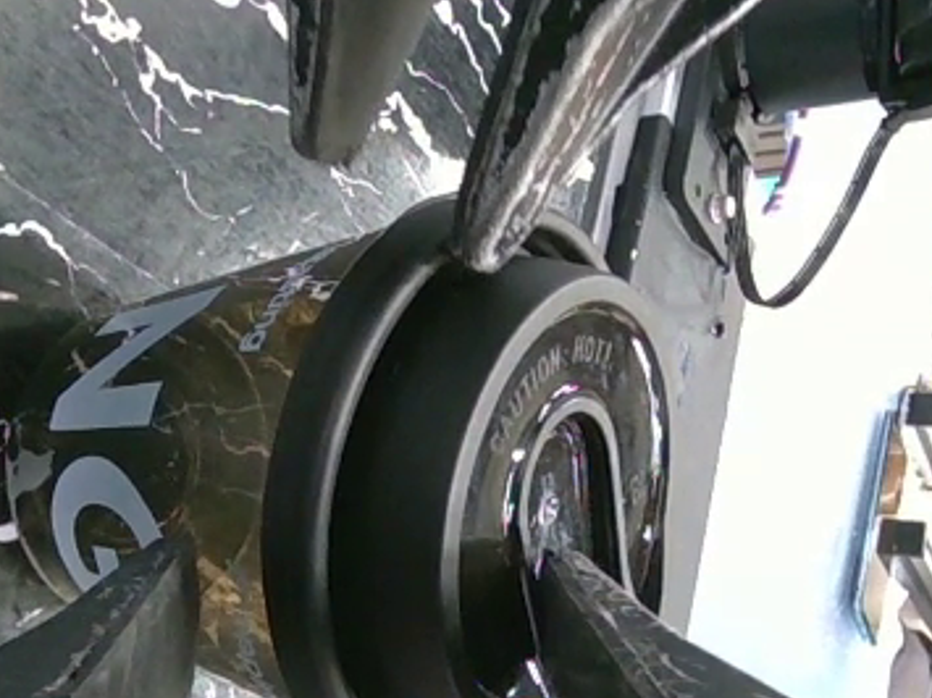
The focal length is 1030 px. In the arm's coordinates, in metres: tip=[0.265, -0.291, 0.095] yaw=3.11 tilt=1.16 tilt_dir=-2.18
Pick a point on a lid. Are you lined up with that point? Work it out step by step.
Lid: at (360, 515)
Where the gripper would land, going straight down: (374, 575)
Gap right in the picture: about -0.016 m
Gap up in the picture: about 0.009 m
Picture right, in the arm's axes = (cos(yaw), sin(yaw)) = (cos(3.11), sin(3.11)) = (-1.000, 0.032)
Picture up, in the arm's axes = (-sin(yaw), cos(yaw)) = (-0.032, -1.000)
Move = gap right * picture right + gap up * picture up = -0.016 * (-1.000, 0.032) + 0.009 * (-0.032, -1.000) = (0.016, -0.010) m
Goal = tip + move = (0.265, -0.291) + (0.016, -0.010) = (0.281, -0.301) m
Length of the move = sqrt(0.016^2 + (-0.010)^2) = 0.019 m
Lined up (within 0.02 m)? 0.019 < 0.02, so yes
